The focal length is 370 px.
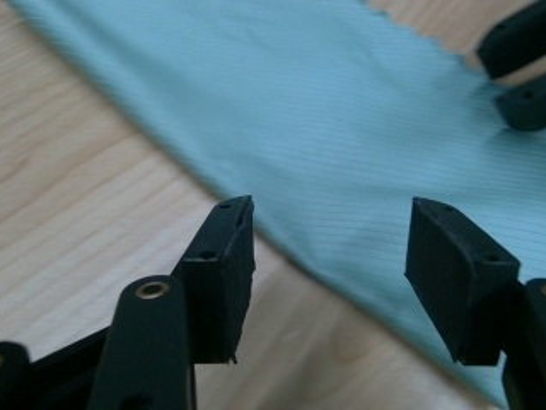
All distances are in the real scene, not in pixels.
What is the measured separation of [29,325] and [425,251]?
0.385ft

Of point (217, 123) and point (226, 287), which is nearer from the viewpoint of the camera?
point (226, 287)

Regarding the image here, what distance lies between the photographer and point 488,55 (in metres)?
0.145

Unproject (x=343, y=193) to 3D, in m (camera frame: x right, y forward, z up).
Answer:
(0.026, 0.135, 0.004)

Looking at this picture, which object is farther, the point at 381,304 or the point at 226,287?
the point at 381,304

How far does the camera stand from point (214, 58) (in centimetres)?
16.8

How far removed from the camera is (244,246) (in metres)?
0.090

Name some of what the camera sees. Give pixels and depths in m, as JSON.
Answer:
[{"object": "cloth", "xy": [343, 128], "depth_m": 0.149}]

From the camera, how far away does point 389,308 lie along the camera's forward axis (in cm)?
11.5

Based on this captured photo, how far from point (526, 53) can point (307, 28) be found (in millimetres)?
95

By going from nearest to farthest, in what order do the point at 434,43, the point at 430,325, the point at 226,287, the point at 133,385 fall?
the point at 133,385 → the point at 226,287 → the point at 430,325 → the point at 434,43

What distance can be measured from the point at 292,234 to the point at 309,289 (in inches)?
0.77

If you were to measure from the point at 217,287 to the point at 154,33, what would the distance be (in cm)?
14.9

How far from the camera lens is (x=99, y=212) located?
13.4 cm

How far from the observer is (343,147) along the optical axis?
5.70 inches

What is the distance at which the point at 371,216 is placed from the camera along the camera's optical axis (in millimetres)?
131

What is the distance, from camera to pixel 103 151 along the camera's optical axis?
146 millimetres

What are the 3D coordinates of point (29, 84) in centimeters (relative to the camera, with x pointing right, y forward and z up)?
(-10.3, 16.2, 5.1)
